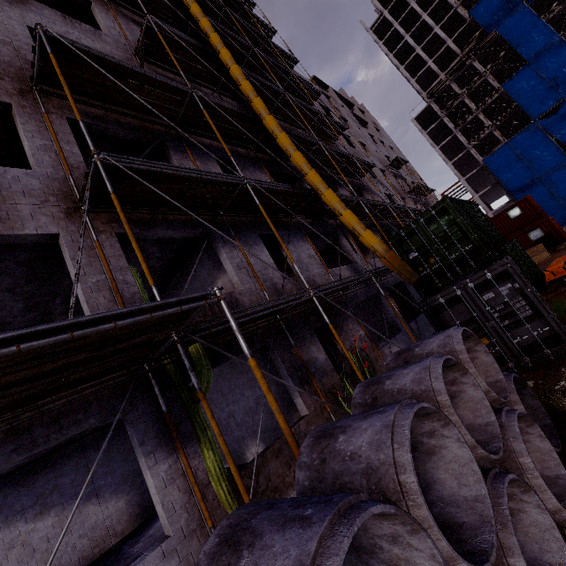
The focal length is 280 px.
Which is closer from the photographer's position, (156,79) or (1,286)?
(1,286)

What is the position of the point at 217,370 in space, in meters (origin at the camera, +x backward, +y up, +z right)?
(-10.93, -3.40, -2.54)

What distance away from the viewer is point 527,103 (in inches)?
1761

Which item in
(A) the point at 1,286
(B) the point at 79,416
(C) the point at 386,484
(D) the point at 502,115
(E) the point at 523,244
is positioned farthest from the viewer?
(D) the point at 502,115

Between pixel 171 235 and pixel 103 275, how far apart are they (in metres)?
2.44

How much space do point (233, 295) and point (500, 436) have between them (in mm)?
6515

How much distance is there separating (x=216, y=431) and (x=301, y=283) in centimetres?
696

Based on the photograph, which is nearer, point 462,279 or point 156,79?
point 462,279

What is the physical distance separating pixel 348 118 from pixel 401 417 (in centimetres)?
3973

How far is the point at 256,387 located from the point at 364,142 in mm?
32456

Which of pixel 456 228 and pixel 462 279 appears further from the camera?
pixel 456 228

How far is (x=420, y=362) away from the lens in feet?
11.5

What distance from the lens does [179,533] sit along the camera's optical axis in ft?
15.6

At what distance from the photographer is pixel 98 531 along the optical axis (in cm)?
972

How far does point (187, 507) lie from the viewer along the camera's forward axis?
5.02 meters

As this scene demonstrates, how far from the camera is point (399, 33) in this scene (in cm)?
6200

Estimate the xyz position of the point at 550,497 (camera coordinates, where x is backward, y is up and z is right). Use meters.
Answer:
(-2.98, -2.26, 2.81)

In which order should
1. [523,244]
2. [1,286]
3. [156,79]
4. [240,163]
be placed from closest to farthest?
[1,286]
[156,79]
[240,163]
[523,244]

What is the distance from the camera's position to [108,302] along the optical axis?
600 cm

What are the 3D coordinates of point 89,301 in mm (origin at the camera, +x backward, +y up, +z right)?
(-5785, -371, -3950)

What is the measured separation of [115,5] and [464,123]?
62687 mm

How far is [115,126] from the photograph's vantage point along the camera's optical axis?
8875 mm

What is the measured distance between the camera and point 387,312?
46.2 feet
